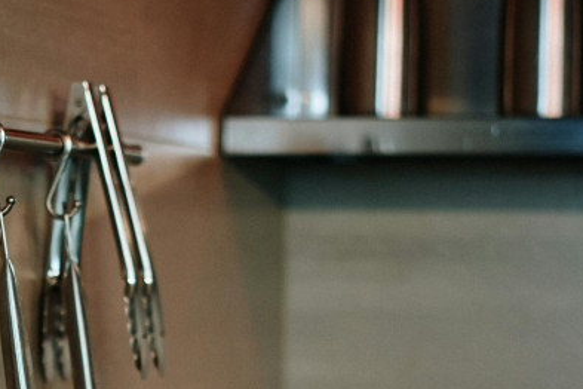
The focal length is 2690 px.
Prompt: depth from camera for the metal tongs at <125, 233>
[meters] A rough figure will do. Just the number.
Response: 1.88

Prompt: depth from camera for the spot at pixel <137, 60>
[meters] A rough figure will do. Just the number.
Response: 2.12

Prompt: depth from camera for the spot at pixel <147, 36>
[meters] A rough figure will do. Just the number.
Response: 2.14

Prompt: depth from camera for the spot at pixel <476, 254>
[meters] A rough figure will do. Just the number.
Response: 2.60

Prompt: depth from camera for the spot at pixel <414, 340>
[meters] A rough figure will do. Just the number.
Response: 2.63

